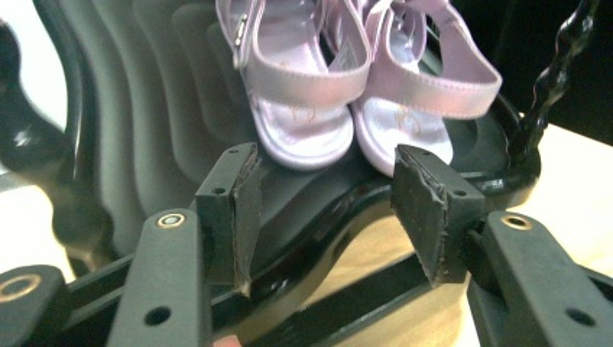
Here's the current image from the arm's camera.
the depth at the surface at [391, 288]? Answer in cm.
23.2 cm from the camera.

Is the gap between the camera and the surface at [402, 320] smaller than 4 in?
no

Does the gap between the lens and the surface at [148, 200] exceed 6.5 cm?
yes

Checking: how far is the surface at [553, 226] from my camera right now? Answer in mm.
The surface at [553, 226] sits about 293 mm away.

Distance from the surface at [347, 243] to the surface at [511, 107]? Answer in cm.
The distance is about 16.3 cm.

